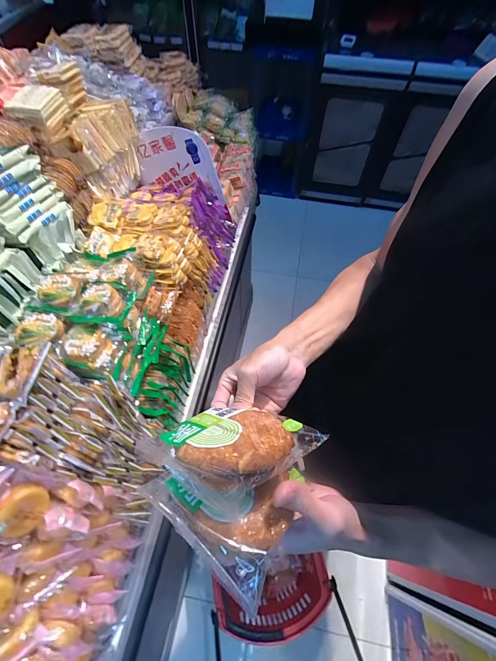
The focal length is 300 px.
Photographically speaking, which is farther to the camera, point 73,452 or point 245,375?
point 73,452

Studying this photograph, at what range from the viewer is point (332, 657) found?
3.284 feet

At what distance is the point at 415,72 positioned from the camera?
1429 millimetres

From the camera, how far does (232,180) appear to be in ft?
2.757

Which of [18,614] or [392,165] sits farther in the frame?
[392,165]

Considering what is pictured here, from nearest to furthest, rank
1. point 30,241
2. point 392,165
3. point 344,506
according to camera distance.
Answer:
1. point 344,506
2. point 30,241
3. point 392,165

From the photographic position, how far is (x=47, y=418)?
363 millimetres

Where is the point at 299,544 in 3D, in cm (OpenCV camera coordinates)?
(4.4, 18.2, 25.2)

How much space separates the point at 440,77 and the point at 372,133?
1.480ft

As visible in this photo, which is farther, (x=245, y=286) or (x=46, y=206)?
(x=245, y=286)

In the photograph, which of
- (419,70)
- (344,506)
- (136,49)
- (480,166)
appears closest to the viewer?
(480,166)

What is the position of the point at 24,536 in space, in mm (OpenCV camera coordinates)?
(-255, 235, 338)

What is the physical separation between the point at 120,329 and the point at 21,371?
134 mm

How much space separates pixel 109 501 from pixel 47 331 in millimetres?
261

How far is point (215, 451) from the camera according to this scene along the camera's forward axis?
0.222 meters

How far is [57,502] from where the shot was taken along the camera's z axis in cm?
37.0

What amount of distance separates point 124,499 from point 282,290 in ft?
6.222

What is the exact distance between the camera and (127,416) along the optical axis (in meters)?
0.449

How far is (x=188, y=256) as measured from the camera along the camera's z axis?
61.4cm

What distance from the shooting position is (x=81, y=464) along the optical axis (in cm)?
39.1

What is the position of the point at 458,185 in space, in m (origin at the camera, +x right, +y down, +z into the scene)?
(0.159, -0.110, 0.225)

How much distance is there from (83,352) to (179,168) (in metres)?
0.547

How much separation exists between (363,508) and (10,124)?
788 mm
